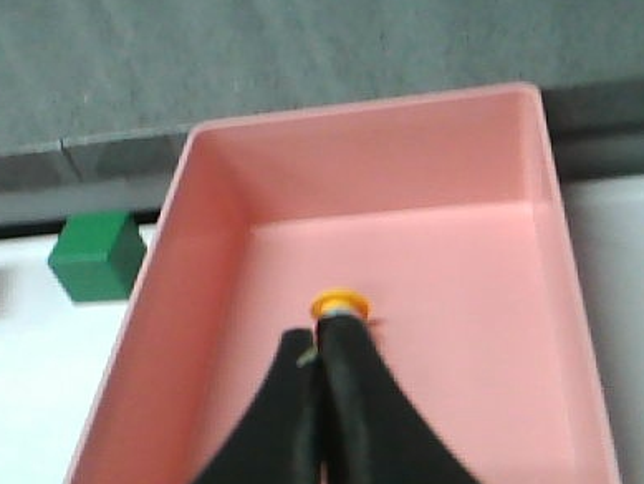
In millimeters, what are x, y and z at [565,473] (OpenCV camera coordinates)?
(127, 119, 443)

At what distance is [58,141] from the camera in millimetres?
601

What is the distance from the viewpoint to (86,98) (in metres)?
0.639

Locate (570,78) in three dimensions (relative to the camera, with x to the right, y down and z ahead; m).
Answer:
(0.165, -0.108, 0.537)

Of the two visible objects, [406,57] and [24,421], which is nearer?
[24,421]

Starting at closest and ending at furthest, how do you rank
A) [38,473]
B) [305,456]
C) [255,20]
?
[305,456] < [38,473] < [255,20]

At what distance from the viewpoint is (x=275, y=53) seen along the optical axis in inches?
25.12

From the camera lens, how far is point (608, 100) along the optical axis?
1.757ft

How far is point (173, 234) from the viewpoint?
507 millimetres

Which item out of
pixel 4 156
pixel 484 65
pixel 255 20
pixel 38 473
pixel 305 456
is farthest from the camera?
pixel 255 20

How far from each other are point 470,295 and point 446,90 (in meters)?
0.142

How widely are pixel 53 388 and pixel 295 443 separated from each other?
517mm

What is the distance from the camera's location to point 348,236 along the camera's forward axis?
0.599 m

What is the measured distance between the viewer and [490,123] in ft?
1.769

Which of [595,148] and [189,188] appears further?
[595,148]

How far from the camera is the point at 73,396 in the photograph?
555 mm

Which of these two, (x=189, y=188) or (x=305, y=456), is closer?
(x=305, y=456)

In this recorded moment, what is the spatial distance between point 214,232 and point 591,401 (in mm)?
287

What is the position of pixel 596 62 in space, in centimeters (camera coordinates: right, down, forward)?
(18.5, -12.1, 54.4)

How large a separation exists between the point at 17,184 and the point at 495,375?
0.385 m

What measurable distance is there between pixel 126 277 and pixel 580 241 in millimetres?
319

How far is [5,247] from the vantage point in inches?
26.54

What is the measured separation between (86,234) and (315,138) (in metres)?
0.180
